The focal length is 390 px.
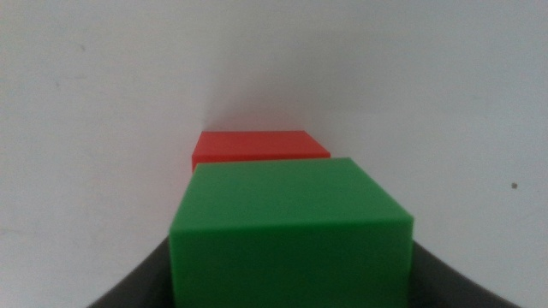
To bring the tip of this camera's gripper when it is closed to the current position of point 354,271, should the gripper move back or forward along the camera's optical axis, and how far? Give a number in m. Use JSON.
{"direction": "back", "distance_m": 0.033}

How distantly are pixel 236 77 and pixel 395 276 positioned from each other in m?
0.110

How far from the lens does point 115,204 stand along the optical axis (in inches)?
6.82

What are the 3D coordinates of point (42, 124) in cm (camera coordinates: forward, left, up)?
(16.3, 9.8, 1.3)

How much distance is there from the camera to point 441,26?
172mm

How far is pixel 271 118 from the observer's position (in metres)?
0.173

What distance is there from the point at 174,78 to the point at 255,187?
0.270 feet

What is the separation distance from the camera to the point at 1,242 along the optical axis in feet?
0.561

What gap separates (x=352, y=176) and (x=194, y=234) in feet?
0.168

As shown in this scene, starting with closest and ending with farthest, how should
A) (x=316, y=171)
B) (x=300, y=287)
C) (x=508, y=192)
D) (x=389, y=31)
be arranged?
(x=300, y=287) < (x=316, y=171) < (x=389, y=31) < (x=508, y=192)

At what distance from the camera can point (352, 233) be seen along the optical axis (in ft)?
0.278

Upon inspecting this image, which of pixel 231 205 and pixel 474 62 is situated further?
pixel 474 62

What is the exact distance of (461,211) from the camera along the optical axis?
0.193 metres

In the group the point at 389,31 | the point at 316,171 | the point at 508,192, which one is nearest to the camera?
the point at 316,171

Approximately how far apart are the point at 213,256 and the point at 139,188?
10.2 centimetres

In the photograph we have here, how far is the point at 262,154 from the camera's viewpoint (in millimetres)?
140

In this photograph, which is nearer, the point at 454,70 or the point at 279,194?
the point at 279,194

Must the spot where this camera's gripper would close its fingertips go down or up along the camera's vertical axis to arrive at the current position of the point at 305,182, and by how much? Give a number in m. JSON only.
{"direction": "up", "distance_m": 0.021}

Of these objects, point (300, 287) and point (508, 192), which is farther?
point (508, 192)

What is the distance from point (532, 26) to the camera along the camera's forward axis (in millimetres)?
177

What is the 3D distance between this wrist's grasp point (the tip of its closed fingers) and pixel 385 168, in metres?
0.083

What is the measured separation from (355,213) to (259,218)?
22mm

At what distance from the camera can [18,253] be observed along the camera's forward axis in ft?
0.567

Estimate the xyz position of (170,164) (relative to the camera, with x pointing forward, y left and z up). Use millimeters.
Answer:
(172, 48, -4)

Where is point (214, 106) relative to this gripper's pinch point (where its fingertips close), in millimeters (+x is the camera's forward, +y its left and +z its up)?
(50, 31, 50)

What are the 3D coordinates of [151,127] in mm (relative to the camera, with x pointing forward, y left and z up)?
(168, 55, 13)

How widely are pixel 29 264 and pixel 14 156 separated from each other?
5.0 centimetres
